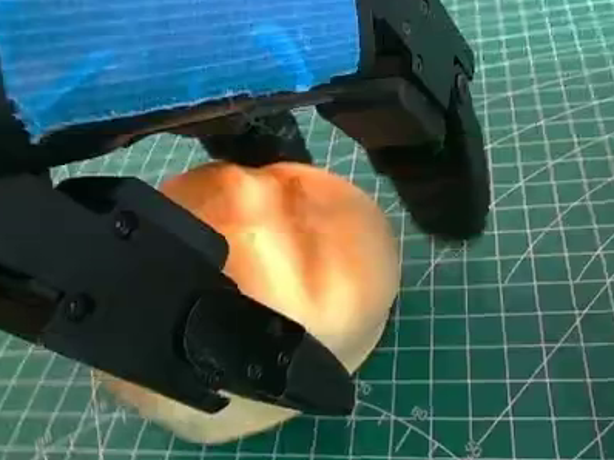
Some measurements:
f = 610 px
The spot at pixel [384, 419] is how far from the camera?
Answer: 15.2 centimetres
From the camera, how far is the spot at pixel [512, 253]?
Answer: 17.2 centimetres
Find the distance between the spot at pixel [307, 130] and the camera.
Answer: 23.7 centimetres
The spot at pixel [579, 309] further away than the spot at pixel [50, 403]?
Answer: no
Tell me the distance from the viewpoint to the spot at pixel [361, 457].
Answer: 14.7 centimetres
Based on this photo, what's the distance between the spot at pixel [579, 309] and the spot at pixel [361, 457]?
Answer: 6.8 centimetres
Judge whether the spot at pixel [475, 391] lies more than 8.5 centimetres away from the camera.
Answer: yes
